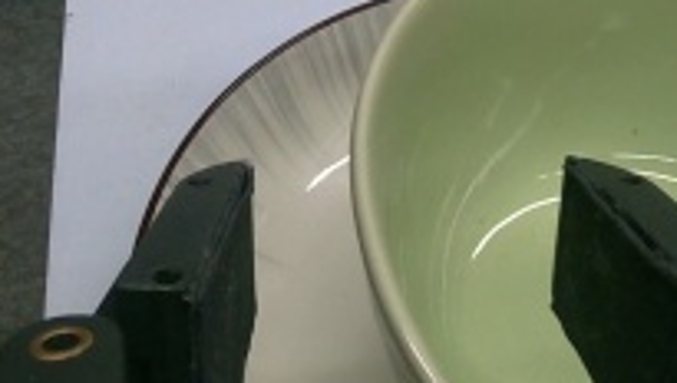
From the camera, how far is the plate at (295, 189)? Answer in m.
Approximately 0.169 metres.
